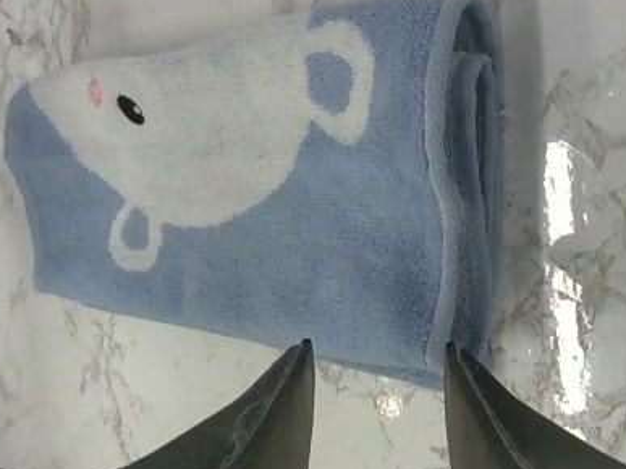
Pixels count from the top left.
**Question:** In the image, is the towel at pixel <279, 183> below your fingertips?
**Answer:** no

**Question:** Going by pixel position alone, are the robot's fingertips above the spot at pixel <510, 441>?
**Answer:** yes

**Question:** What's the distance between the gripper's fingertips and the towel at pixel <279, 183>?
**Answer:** 4 inches

